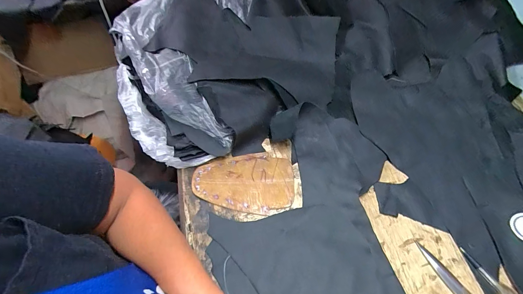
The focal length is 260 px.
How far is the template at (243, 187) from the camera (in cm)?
43.1
